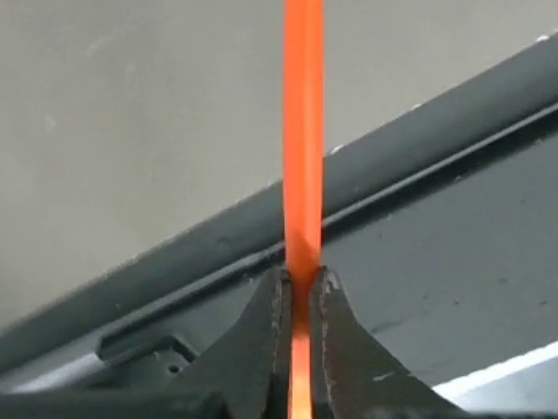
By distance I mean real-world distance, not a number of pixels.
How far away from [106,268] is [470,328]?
18.8 centimetres

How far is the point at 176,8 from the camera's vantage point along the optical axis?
0.771ft

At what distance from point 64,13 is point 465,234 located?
196 mm

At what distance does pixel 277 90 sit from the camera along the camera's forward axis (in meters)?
0.253

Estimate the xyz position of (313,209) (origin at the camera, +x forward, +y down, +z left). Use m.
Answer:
(0.135, 0.000, -0.008)

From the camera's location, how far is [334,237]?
294 mm

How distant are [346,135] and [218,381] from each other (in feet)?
0.632

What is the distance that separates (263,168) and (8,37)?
11.5 cm

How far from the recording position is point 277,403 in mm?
72

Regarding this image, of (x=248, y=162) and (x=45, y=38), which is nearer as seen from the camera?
(x=45, y=38)

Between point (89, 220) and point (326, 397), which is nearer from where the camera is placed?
point (326, 397)

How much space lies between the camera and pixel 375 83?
0.816 feet

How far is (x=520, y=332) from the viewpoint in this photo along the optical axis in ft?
1.037

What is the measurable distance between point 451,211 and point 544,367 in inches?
4.66

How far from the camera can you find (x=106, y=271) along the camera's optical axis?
1.028 feet

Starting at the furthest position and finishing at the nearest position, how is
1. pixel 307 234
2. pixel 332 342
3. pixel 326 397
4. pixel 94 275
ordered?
pixel 94 275 > pixel 307 234 > pixel 332 342 > pixel 326 397

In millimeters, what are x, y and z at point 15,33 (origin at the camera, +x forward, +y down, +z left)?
(244, -69, 104)

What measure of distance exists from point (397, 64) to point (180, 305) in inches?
6.63

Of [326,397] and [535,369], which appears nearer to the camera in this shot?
[326,397]

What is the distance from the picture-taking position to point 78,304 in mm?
331

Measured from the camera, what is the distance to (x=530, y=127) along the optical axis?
262mm

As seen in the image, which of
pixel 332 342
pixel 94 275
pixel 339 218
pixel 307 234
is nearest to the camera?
pixel 332 342

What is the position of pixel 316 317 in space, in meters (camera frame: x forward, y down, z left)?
(0.108, 0.019, -0.007)
